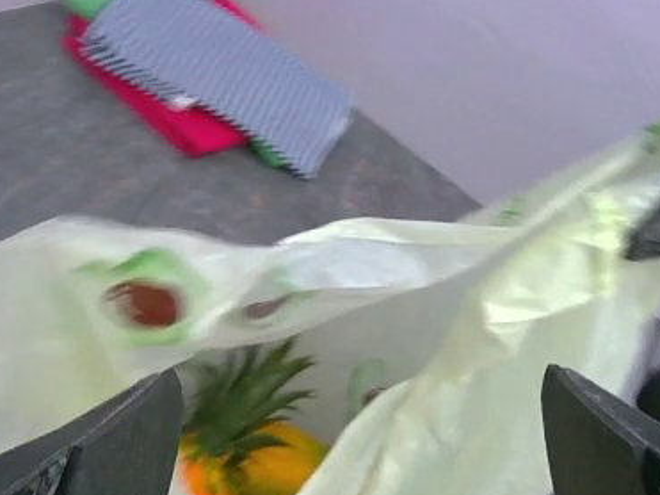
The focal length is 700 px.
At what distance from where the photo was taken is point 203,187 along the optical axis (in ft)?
2.287

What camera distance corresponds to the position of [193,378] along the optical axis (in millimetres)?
442

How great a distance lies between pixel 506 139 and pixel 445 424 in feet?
2.002

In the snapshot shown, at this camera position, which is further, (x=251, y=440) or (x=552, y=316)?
(x=251, y=440)

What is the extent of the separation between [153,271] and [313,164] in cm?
56.5

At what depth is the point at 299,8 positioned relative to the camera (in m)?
0.953

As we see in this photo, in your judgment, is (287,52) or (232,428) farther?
(287,52)

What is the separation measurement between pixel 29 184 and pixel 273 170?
0.818ft

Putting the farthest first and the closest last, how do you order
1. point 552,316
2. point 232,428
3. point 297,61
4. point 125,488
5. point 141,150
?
1. point 297,61
2. point 141,150
3. point 232,428
4. point 552,316
5. point 125,488

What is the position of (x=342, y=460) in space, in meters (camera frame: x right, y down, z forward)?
(0.006, 0.099, 0.319)

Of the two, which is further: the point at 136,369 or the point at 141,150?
the point at 141,150

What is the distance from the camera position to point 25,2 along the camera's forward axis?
0.778 metres

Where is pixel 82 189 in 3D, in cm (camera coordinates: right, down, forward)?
(-21.8, -5.0, 63.1)

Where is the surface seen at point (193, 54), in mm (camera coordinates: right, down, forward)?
(-148, -208, 780)

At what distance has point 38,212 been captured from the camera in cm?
59.4

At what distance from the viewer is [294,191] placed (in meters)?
0.753

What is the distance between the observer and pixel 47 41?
751mm

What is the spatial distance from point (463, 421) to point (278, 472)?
162mm

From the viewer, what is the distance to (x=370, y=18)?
90.6 centimetres

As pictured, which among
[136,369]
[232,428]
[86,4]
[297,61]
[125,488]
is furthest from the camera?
[297,61]

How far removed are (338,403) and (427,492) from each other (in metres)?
0.137

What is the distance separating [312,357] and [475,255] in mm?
189

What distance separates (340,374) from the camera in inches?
17.81
